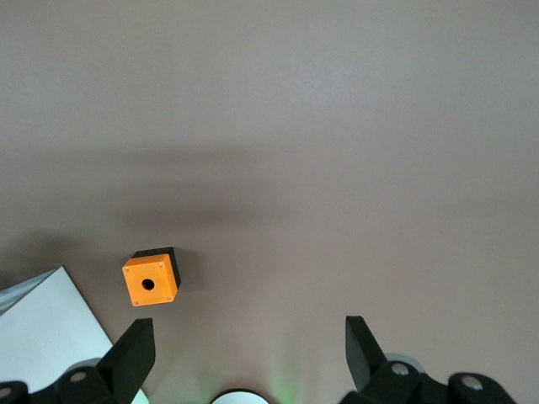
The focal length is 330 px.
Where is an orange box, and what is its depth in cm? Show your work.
Pixel: (150, 273)
Edges: (146, 250), (157, 303)
Span in the image = √((157 - 146)² + (303 - 250)²) = 54 px
Actual span ≈ 9.6 cm
Distance = focal length · actual span / span in the image = 330 · 9.6 / 54 = 58.7 cm
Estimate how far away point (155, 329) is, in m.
0.654
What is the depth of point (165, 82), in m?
0.523
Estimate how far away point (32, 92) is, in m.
0.522
